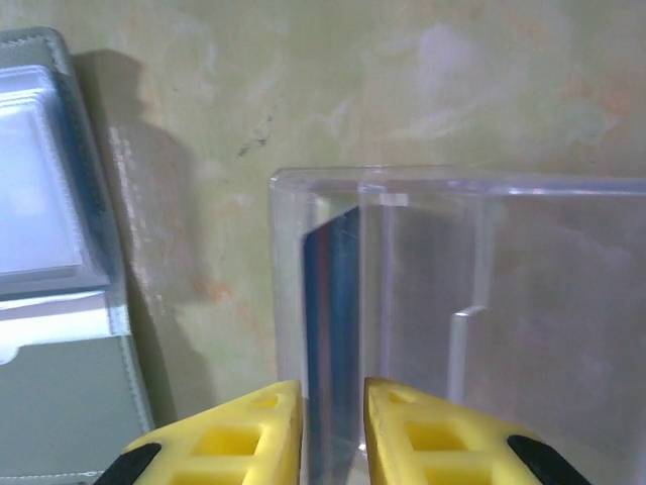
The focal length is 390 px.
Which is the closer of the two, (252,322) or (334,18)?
(334,18)

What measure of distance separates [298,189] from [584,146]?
0.091m

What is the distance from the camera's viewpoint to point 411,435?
70 millimetres

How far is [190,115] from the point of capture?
0.127 m

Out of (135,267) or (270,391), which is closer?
(270,391)

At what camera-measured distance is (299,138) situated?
4.98 inches

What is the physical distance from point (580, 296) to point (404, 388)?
8.5cm

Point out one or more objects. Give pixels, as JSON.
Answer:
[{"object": "teal-blue credit card", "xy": [331, 313]}]

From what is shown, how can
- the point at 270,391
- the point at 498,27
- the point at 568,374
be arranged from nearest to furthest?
1. the point at 270,391
2. the point at 498,27
3. the point at 568,374

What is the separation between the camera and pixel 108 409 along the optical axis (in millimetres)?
144

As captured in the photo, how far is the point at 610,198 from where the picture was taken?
124 mm

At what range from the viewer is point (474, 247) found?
12.9cm

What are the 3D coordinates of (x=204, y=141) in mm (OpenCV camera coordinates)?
(-40, -33, 129)

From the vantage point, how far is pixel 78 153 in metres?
0.127

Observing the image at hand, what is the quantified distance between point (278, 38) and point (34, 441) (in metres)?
0.172

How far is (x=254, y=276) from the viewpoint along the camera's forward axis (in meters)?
0.137

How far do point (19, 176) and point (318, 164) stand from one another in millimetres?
94

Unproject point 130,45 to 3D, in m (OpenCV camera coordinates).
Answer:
(-0.062, -0.063, 0.124)
